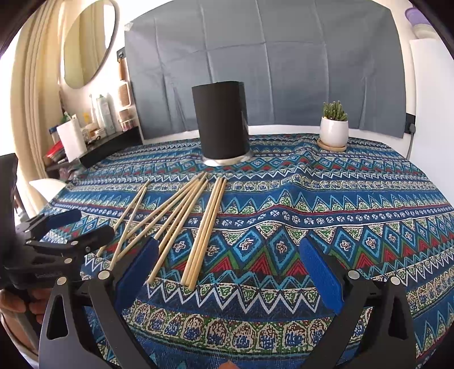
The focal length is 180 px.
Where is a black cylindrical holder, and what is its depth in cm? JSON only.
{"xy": [221, 113], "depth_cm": 29.8}
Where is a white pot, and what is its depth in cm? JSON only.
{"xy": [333, 131], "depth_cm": 33.4}
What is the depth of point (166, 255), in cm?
16.9
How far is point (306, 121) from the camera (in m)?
0.535
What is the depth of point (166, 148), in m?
0.519
